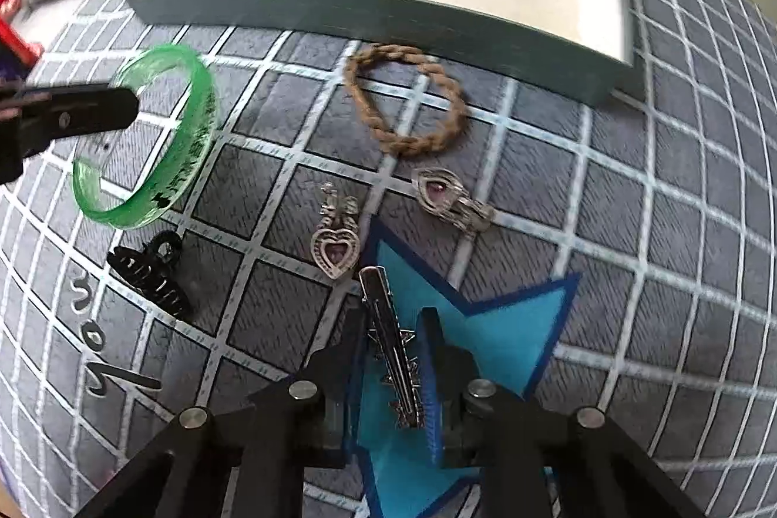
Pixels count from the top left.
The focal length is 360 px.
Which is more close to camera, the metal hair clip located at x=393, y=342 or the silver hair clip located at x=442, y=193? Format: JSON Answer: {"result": "metal hair clip"}
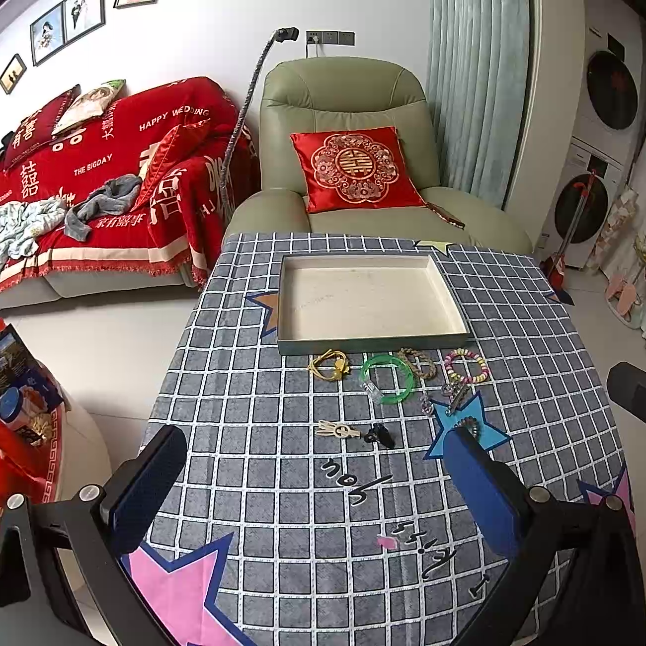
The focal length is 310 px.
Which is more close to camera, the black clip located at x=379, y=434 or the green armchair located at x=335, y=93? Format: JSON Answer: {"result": "black clip"}
